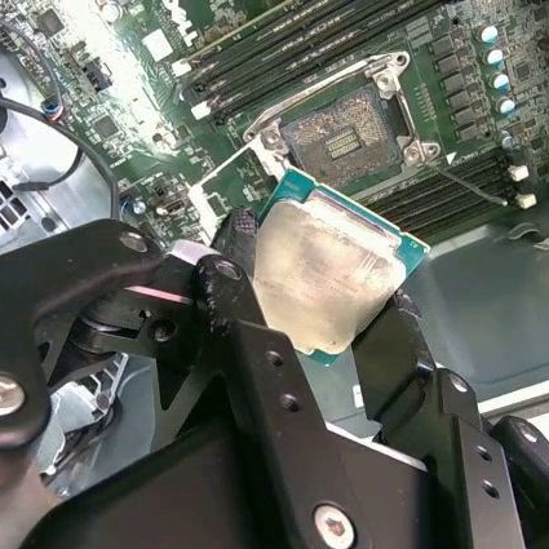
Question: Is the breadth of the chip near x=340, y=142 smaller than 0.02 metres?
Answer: No.

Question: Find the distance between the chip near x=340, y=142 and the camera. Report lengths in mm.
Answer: About 304 millimetres.

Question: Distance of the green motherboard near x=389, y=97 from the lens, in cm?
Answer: About 28.8 centimetres.

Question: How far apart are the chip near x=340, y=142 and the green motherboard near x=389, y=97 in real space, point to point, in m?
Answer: About 0.037 metres.

